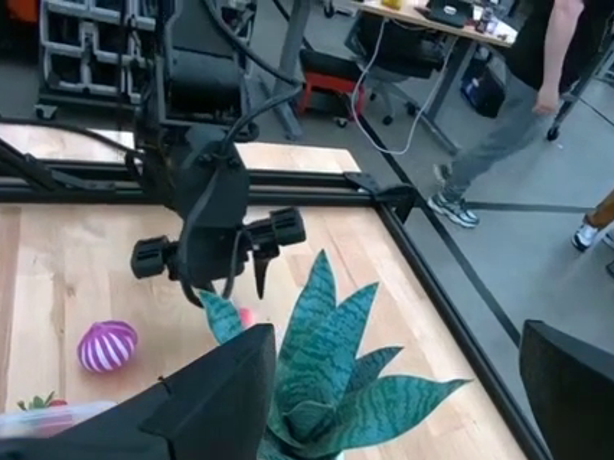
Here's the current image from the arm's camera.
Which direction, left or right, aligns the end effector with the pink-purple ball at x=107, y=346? left
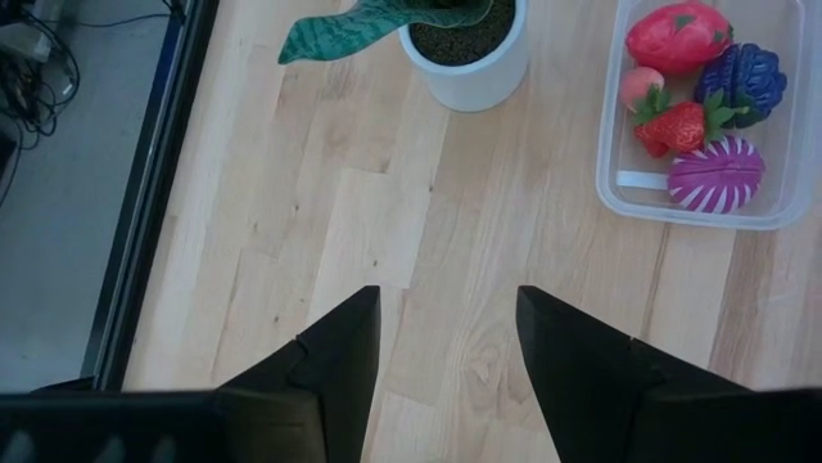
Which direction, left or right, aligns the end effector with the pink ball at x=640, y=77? right
